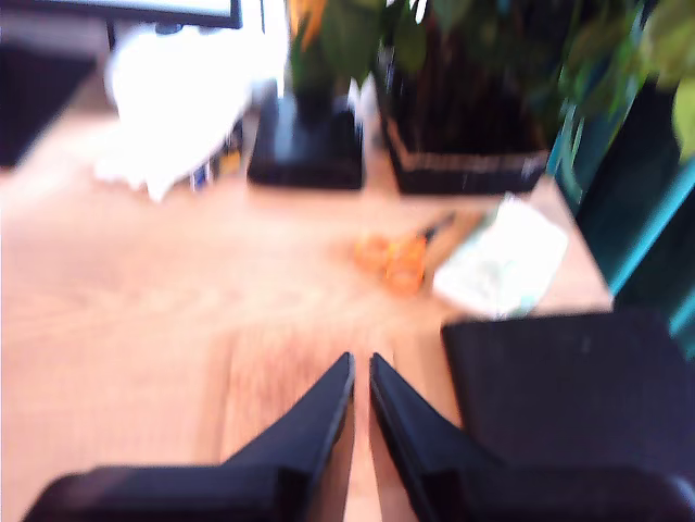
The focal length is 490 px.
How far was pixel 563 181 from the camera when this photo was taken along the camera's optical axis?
460mm

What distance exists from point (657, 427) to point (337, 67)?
29.8cm

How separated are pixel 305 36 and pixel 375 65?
0.329 feet

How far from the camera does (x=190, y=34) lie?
457 mm

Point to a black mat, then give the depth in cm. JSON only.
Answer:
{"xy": [565, 381], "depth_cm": 28.2}

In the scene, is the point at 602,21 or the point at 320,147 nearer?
the point at 602,21

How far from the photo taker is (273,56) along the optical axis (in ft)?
1.60

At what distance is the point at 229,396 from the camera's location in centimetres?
28.6

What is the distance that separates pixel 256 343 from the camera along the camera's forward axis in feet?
1.02

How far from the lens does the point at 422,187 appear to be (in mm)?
404

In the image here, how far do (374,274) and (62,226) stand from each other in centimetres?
23.2

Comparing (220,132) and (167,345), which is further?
(220,132)

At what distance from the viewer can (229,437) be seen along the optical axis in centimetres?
27.0

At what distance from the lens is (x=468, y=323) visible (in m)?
0.31

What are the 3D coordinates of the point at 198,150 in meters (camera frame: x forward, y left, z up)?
(0.397, 0.125, 0.089)

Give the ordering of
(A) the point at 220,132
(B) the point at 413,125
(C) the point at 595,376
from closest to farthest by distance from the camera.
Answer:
1. (C) the point at 595,376
2. (A) the point at 220,132
3. (B) the point at 413,125

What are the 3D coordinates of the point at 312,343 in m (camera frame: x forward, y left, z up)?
(0.313, 0.027, -0.052)

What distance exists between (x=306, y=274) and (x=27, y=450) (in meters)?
0.19
